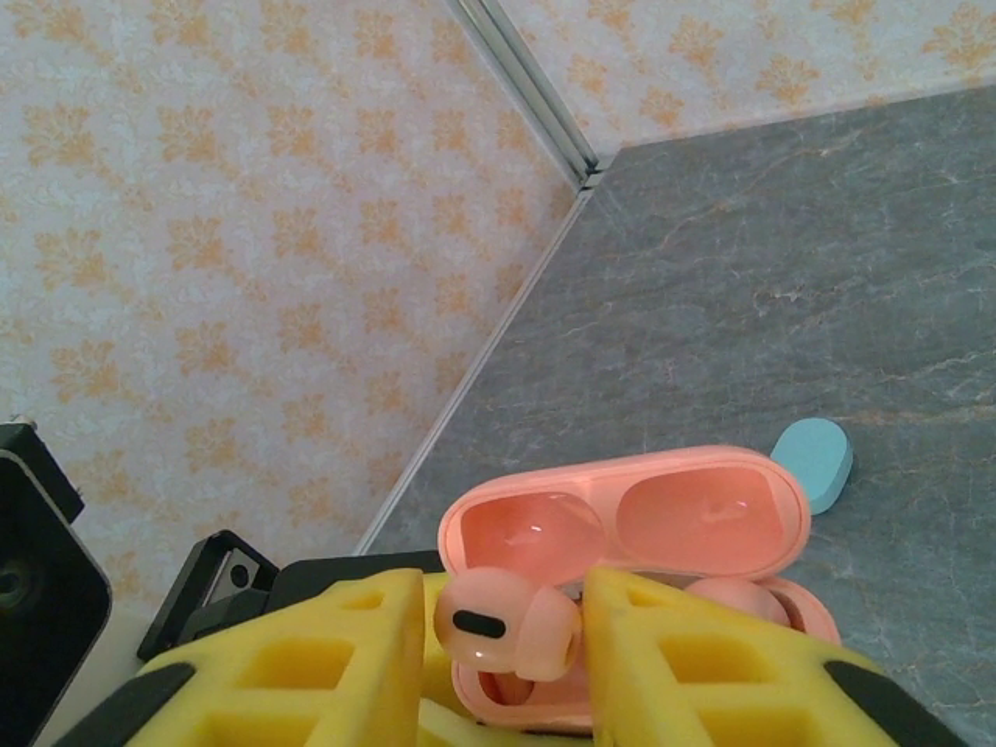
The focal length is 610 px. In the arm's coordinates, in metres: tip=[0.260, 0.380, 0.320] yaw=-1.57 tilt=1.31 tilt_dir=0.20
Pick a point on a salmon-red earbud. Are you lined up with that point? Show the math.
Salmon-red earbud: pixel (506, 620)
Going straight down, the gripper lands at: (506, 597)
Error right in the picture ≈ -0.001 m
Error up in the picture ≈ -0.003 m
Picture right, in the arm's axes = (cos(yaw), sin(yaw)) = (cos(-1.57), sin(-1.57)) = (0.001, -1.000)
Picture up, in the arm's axes = (-sin(yaw), cos(yaw)) = (1.000, 0.001)
Move = error right * picture right + error up * picture up = -0.001 * (0.001, -1.000) + (-0.003) * (1.000, 0.001) = (-0.003, 0.001) m
New position = tip + move = (0.260, 0.380) + (-0.003, 0.001) = (0.257, 0.381) m
Distance to move = sqrt((-0.003)^2 + 0.001^2) = 0.003 m
Lined up (within 0.02 m)? 0.003 < 0.02, so yes
